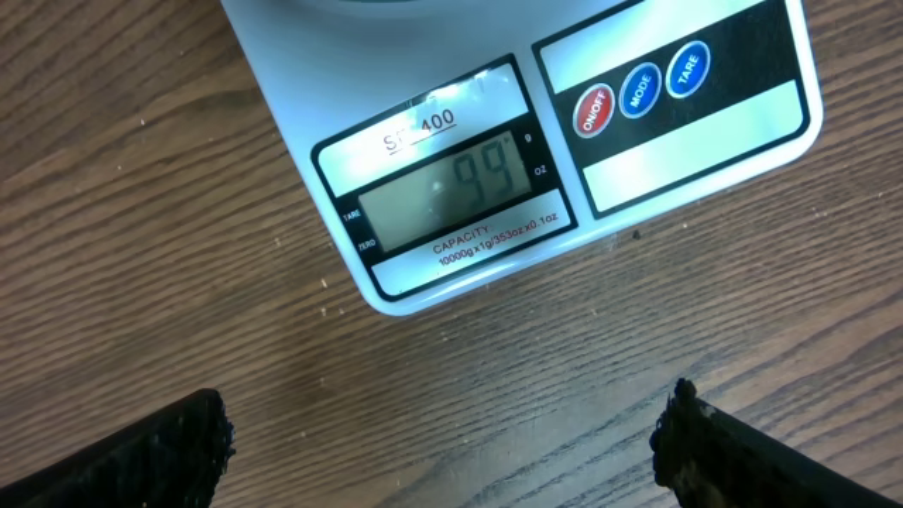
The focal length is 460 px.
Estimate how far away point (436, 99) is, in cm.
13.6
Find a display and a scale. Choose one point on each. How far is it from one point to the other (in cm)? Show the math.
Display: at (474, 178), depth ≈ 14.2 cm
Scale: at (502, 126), depth ≈ 13.8 cm
Gap in the image plane ≈ 1.7 cm
Depth gap = 14.2 − 13.8 = 0.4 cm
Distance = √(gap in the image plane² + depth gap²) = √(1.7² + 0.4²) = 1.7 cm
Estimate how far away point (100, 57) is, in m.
0.163
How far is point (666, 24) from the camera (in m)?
0.129
